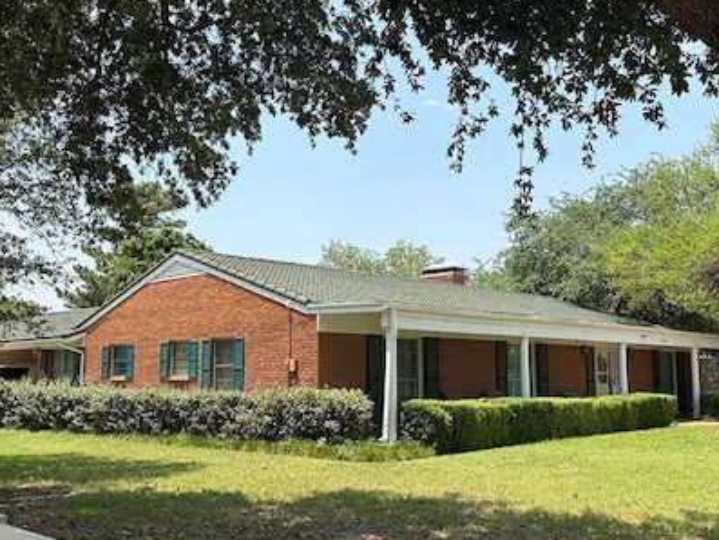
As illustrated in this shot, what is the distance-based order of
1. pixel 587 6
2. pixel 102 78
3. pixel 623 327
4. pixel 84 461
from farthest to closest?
pixel 623 327 > pixel 84 461 > pixel 102 78 > pixel 587 6

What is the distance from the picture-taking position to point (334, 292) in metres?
21.2

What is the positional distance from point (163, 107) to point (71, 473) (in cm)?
798

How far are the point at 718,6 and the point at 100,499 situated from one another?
987 cm

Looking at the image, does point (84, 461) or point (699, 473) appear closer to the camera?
point (699, 473)

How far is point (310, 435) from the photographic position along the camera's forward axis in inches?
688

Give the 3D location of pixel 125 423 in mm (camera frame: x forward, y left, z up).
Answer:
(21610, 5926, -3891)

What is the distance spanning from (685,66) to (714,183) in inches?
924

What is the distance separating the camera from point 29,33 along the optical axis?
7.57 meters

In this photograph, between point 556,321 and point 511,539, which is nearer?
point 511,539

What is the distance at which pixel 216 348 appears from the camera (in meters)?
22.1

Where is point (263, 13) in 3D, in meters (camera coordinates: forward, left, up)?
(7.83, 0.88, 2.35)

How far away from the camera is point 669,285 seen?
92.8 ft

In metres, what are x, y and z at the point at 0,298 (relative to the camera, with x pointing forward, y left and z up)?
(13.38, 5.61, -0.44)

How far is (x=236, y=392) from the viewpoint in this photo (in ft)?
63.3

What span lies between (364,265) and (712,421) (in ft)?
170

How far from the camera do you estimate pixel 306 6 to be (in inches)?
314

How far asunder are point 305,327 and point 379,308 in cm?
233

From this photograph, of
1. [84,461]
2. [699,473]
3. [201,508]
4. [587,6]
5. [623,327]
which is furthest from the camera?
[623,327]

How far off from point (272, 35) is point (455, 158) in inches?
83.7

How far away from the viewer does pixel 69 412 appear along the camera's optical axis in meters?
23.4

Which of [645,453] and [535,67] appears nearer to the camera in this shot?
[535,67]

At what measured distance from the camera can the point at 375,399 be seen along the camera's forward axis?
68.1 ft
